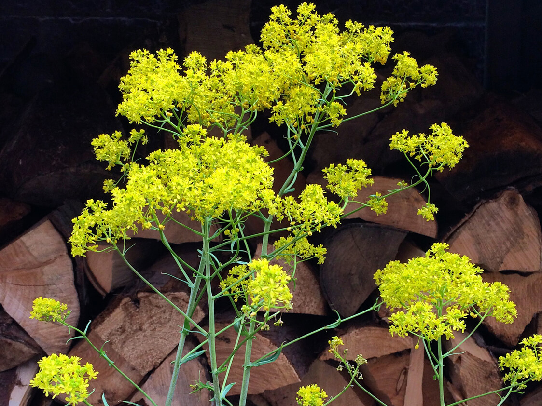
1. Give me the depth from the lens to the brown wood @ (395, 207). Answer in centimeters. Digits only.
89.6
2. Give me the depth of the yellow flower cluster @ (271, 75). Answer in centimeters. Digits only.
69.4
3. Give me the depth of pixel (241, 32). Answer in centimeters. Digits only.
93.6
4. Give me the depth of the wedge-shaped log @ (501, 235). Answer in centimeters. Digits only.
90.8
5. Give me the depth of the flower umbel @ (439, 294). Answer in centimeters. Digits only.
71.7
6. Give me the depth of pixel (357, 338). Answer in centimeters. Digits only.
90.1
